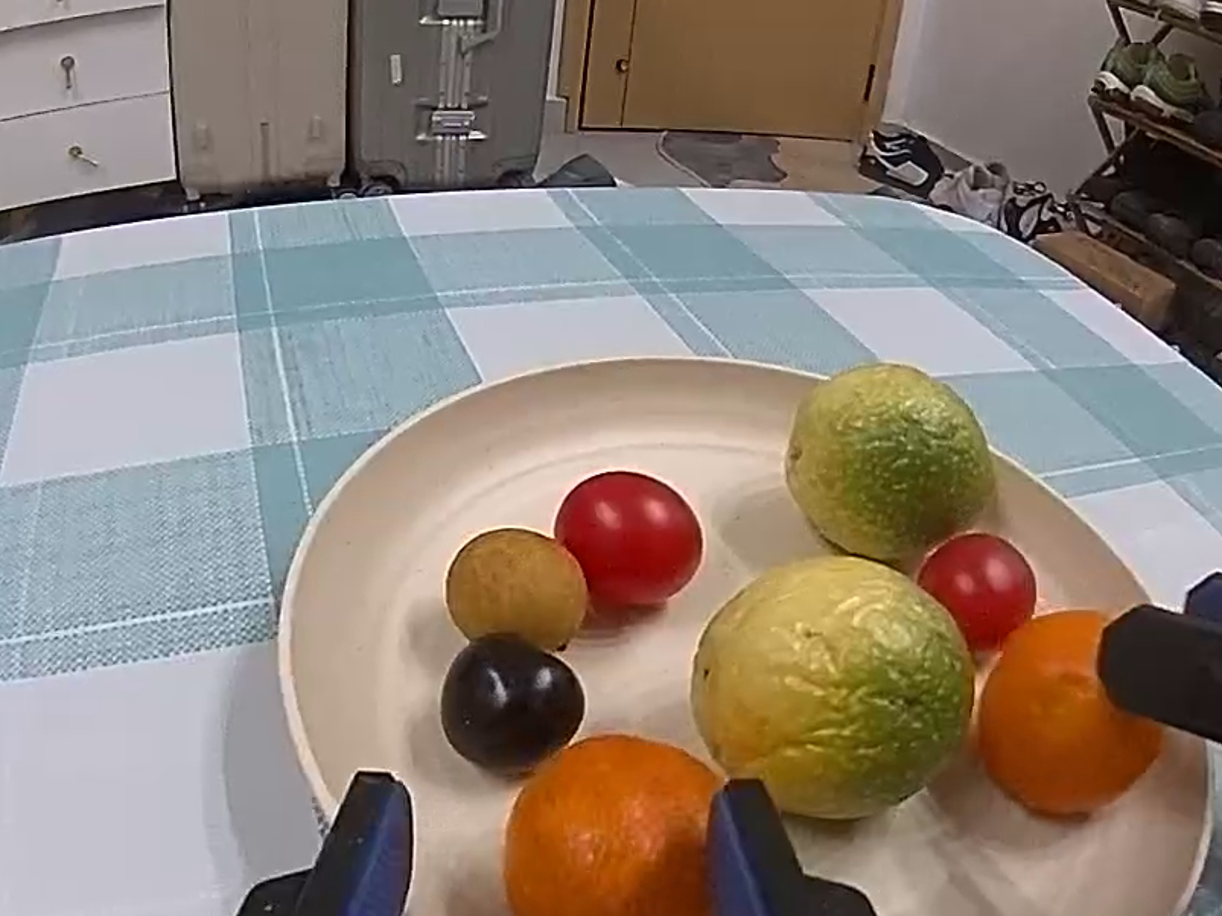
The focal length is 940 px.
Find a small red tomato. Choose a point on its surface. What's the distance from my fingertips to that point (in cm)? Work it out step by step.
Where the fingertips would meet: at (559, 802), depth ≈ 13.1 cm
Small red tomato: at (624, 528), depth ≈ 22.6 cm
Forward = object depth - fingertip depth = 22.6 - 13.1 = 9.5 cm
Right of the fingertips ≈ 1.6 cm
Down from the fingertips ≈ -4.2 cm
Distance = sqrt(forward^2 + right^2 + down^2) = sqrt(9.5^2 + 1.6^2 + (-4.2)^2) = 10.5 cm
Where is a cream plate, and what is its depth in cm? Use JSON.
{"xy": [1046, 912], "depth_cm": 17.8}
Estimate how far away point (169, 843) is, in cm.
18.2
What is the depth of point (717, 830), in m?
0.118
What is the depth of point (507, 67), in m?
1.592
